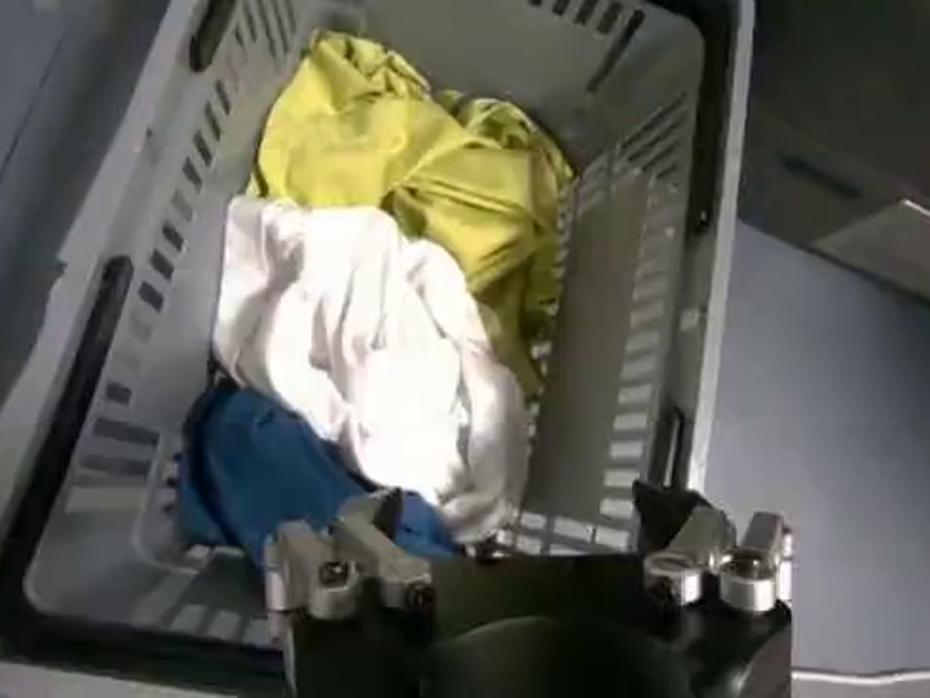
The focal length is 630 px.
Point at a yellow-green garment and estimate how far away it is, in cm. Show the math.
Position in the image: (446, 158)
Edges: (290, 83), (551, 270)
Size in the image = √((551 - 290)² + (270 - 83)²) = 321 px
True size ≈ 28.2 cm
Depth = focal length · true size / size in the image = 630 · 28.2 / 321 = 55.3 cm
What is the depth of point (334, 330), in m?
0.479
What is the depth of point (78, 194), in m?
0.512
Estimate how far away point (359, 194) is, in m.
0.538
